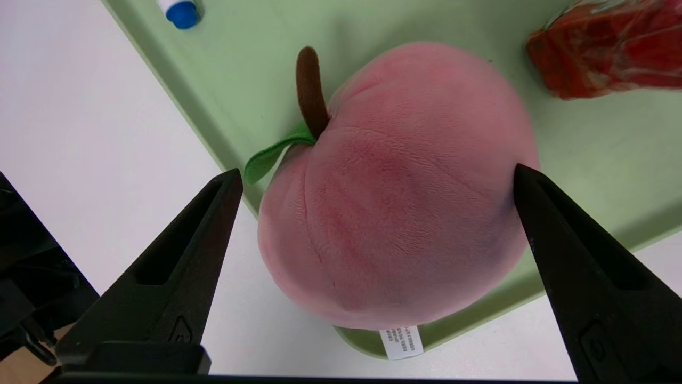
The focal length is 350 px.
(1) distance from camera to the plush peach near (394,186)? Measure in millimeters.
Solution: 111
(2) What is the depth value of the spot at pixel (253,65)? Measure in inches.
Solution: 7.3
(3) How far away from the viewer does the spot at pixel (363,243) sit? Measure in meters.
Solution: 0.118
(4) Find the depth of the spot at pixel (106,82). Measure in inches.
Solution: 8.0
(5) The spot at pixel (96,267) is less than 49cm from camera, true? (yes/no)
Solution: Yes.
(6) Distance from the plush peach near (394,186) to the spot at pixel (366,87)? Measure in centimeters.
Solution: 3.5
